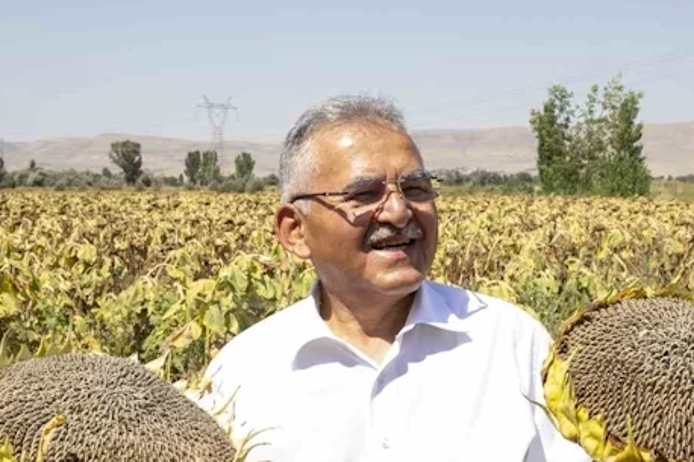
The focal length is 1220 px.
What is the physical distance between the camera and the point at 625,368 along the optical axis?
6.49 ft

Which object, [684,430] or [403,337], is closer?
[684,430]

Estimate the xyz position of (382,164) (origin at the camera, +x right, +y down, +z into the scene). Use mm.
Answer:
(76, -141, 2597)

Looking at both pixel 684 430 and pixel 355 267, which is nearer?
pixel 684 430

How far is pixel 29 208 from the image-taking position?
28.9 m

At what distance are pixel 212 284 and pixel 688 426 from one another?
5414mm

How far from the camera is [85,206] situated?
29.5m

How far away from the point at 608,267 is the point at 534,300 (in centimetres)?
339

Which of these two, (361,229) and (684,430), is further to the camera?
(361,229)

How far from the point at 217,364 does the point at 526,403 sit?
27.4 inches

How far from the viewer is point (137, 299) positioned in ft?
26.2

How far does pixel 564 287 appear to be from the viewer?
29.7 ft

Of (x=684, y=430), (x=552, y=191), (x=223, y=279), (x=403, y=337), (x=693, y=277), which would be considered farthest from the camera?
(x=552, y=191)

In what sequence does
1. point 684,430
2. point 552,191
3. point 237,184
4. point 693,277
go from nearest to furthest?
point 684,430
point 693,277
point 552,191
point 237,184

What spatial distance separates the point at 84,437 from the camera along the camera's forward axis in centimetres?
192

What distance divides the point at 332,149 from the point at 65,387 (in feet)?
2.90

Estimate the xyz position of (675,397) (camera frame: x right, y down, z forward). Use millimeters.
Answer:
(522, 265, 1913)

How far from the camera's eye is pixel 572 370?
79.9 inches

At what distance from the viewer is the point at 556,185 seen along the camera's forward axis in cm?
5817

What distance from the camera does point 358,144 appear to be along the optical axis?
2.63 meters

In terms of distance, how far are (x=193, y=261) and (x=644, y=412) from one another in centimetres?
911

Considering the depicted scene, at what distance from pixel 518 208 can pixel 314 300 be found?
77.7ft

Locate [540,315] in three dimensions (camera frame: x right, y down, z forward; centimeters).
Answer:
(130, 57, 816)
